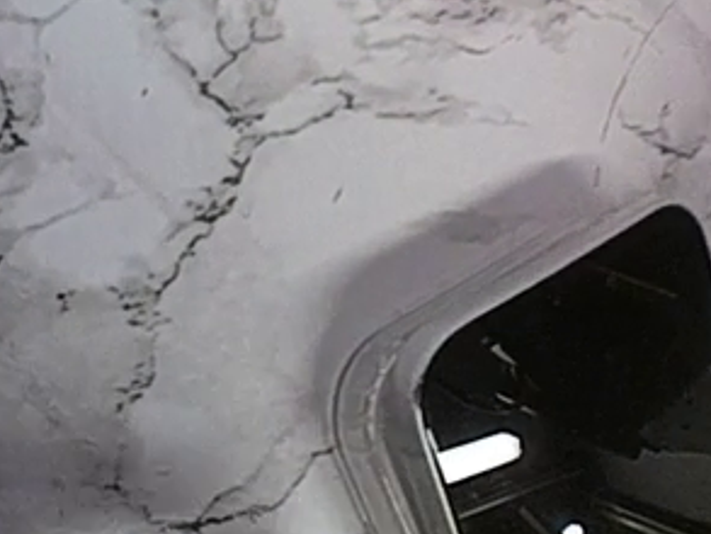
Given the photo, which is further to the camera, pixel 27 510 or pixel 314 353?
pixel 314 353

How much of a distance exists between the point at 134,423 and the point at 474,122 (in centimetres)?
8.1

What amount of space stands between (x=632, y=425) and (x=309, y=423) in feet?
0.177

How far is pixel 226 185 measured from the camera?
0.398 feet

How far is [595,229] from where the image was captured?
0.533ft

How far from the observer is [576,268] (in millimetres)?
126

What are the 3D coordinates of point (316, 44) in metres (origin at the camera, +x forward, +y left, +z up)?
(0.133, 0.006, 0.037)

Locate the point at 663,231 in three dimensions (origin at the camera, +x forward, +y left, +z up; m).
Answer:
(0.135, -0.053, 0.005)

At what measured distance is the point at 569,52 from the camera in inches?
6.52

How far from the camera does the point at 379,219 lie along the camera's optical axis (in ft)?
0.442

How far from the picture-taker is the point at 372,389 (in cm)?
12.6

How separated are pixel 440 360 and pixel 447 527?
25mm

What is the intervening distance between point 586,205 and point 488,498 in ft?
0.226

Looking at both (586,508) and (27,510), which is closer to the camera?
(27,510)

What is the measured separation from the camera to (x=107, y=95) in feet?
0.370

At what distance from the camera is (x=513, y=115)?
154mm

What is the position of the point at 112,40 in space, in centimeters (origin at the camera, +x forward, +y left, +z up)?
(11.4, 3.6, 3.3)

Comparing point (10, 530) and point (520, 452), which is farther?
point (520, 452)

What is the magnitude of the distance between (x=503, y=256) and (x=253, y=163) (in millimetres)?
51

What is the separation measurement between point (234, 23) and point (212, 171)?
0.98 inches

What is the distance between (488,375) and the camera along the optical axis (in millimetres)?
118
